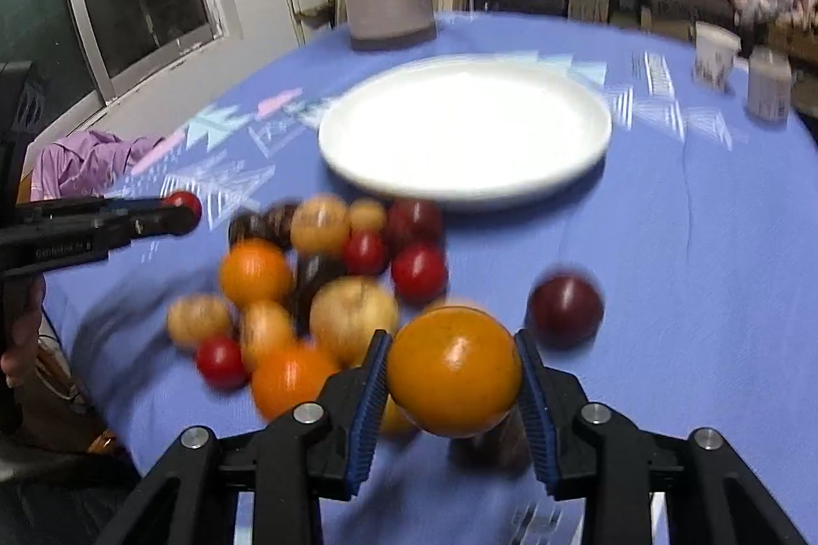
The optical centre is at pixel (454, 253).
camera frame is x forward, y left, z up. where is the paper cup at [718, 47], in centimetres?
(38.5, -37.4, 27.7)
